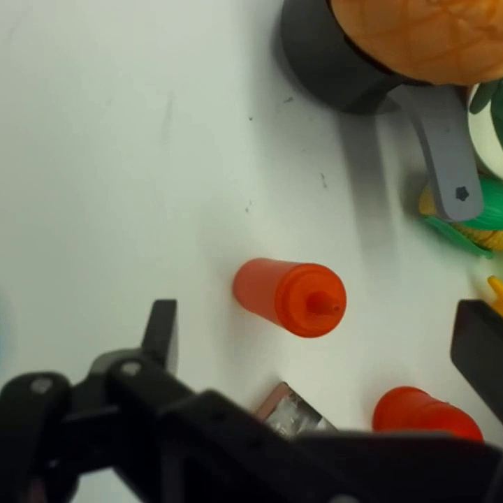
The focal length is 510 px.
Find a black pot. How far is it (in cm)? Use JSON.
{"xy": [330, 66], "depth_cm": 29.6}
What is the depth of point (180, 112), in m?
0.318
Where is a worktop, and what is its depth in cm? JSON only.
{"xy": [79, 175], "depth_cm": 30.8}
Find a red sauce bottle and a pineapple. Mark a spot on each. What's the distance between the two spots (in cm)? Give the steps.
Red sauce bottle: at (278, 295), depth ≈ 24.7 cm
Pineapple: at (442, 35), depth ≈ 21.6 cm
Gap across the image ≈ 13.0 cm
Depth gap = 24.7 − 21.6 = 3.1 cm
Straight-line distance = √(gap across the image² + depth gap²) = √(13.0² + 3.1²) = 13.4 cm
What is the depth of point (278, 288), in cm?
24.8
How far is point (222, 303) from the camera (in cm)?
31.9
